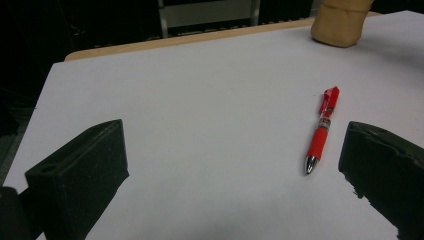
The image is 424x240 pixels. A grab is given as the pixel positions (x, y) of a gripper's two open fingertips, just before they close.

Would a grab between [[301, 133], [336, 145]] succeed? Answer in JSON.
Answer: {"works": true}

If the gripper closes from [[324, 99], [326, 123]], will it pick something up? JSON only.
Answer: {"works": false, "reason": "too_narrow"}

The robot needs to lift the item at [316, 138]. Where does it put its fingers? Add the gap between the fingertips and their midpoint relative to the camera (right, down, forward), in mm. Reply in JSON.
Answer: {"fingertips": [[306, 120], [340, 130]], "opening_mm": 33, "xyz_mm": [114, 5, 222]}

